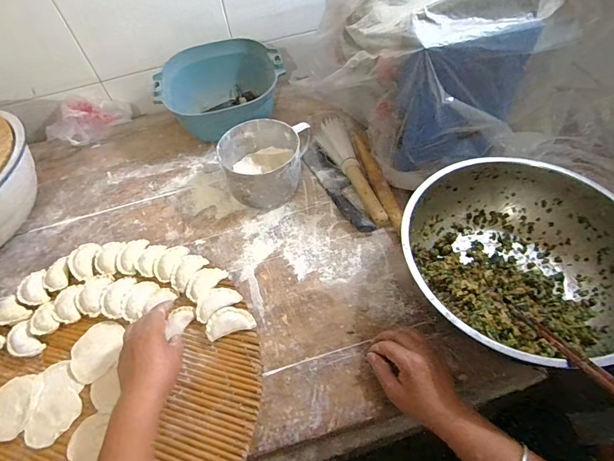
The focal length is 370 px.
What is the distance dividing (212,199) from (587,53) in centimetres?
73.0

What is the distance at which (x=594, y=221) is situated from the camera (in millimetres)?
528

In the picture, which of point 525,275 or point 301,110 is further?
point 301,110

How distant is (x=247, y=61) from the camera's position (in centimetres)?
83.4

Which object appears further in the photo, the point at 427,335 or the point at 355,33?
the point at 355,33

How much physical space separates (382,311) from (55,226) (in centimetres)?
61.1

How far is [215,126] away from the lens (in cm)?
73.5

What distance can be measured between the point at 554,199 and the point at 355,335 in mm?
362

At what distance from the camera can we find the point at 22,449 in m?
0.45

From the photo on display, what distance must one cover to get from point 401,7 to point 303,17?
367 mm

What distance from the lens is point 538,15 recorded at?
20.34 inches

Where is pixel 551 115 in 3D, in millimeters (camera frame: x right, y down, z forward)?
(422, -197, 650)

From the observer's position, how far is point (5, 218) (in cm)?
60.1

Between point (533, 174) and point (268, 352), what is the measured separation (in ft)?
1.54

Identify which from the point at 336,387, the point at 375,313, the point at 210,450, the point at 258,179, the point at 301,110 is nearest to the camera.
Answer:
the point at 210,450

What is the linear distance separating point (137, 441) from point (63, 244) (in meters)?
0.42

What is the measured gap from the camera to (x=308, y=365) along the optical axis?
0.51 meters

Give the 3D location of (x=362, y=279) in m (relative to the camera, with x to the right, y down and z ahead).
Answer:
(0.085, 0.077, 0.579)

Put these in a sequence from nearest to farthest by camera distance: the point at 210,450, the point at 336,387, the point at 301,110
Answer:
the point at 210,450
the point at 336,387
the point at 301,110

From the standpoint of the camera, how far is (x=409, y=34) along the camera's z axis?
509 mm

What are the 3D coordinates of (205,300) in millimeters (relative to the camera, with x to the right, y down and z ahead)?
(-149, 102, 537)

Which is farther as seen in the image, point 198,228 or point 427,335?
point 198,228

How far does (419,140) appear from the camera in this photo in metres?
0.59
